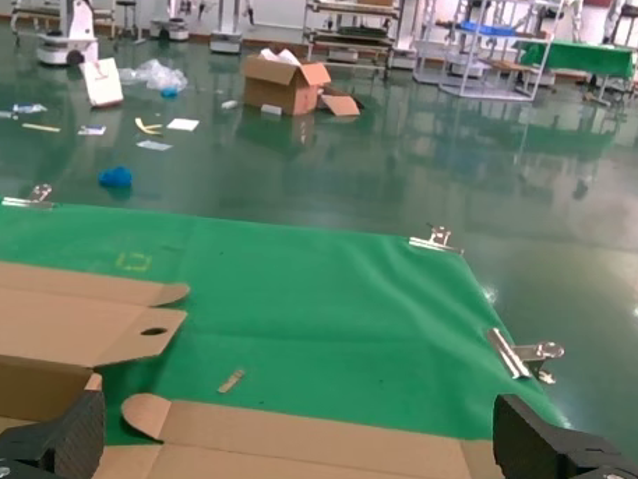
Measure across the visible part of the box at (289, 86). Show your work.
Physical size ≈ 60.1 cm
Edge pixels: (244, 81), (318, 90)
Apparent size = √((318 - 244)² + (90 - 81)²) = 75 px
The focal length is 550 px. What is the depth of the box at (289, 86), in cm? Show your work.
Depth = focal length · physical size / apparent size = 550 · 60.1 / 75 = 440.7 cm
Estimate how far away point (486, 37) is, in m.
6.45
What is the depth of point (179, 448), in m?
0.41
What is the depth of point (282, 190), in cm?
298.1
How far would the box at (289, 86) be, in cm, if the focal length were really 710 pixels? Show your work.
Depth = focal length · physical size / apparent size = 710 · 60.1 / 75 = 568.9 cm
